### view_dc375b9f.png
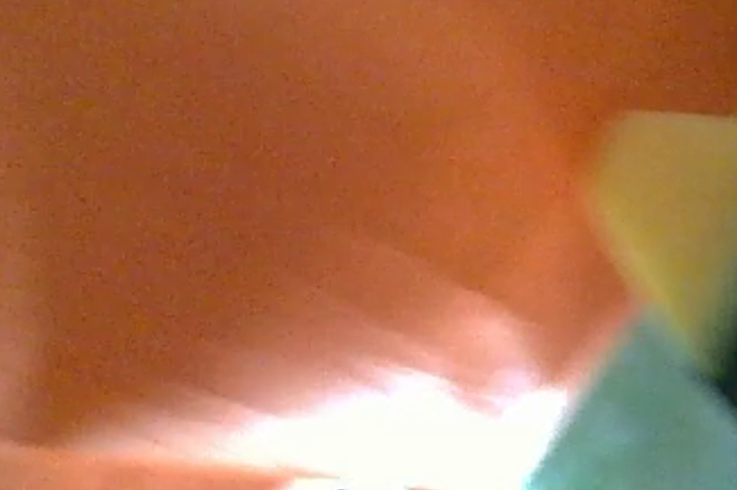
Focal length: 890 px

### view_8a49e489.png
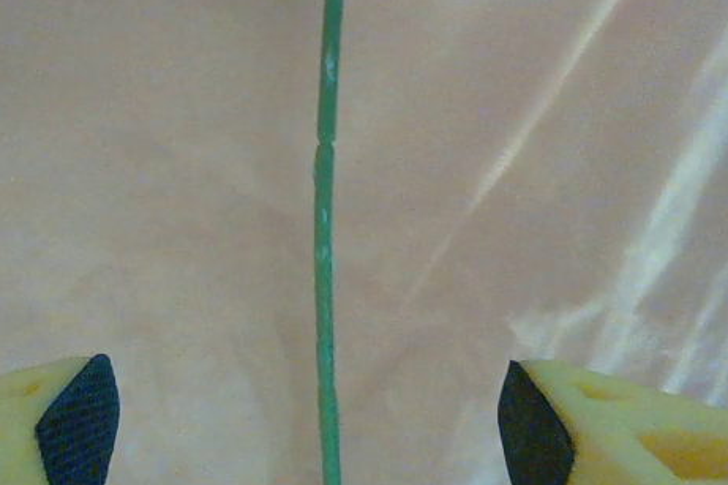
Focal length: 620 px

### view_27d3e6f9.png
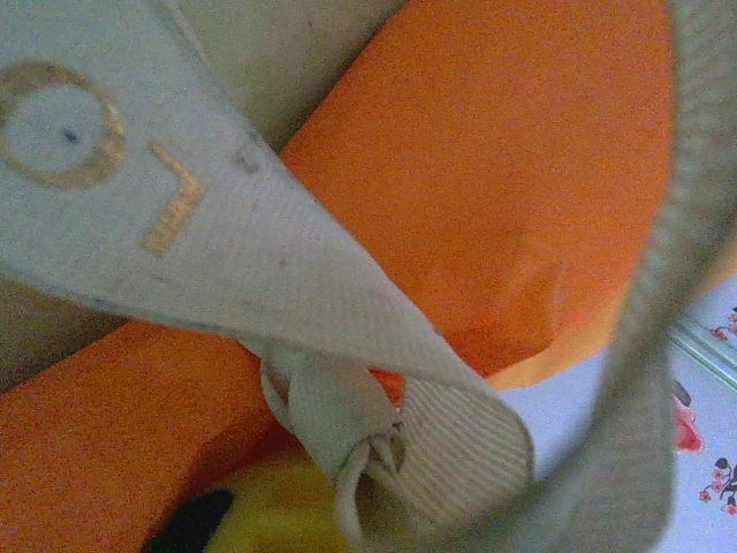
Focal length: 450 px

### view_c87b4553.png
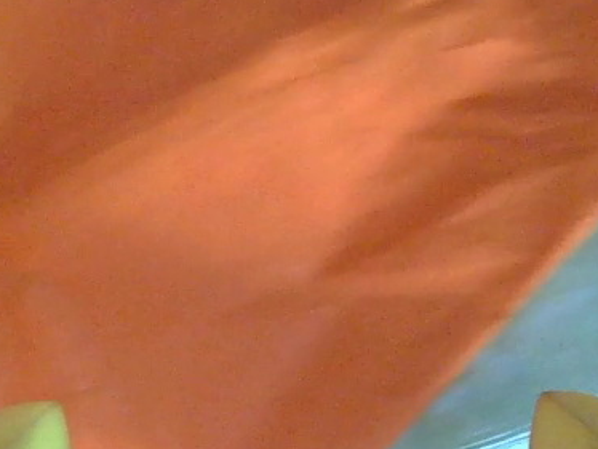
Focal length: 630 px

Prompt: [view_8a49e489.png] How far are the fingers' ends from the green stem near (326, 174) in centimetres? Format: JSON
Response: {"result_cm": 9.3}

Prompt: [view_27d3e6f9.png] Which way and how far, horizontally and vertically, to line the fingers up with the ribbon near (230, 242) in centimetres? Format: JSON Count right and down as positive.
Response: {"right_cm": -2.0, "down_cm": -4.6}

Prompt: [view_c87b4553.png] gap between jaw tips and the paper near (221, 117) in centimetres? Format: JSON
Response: {"result_cm": 13.8}

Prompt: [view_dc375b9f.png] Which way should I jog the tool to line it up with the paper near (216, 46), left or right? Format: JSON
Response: {"result": "left"}

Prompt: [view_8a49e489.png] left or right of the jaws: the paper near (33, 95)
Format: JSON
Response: {"result": "left"}

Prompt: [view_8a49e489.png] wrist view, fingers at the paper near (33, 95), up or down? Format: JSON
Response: {"result": "up"}

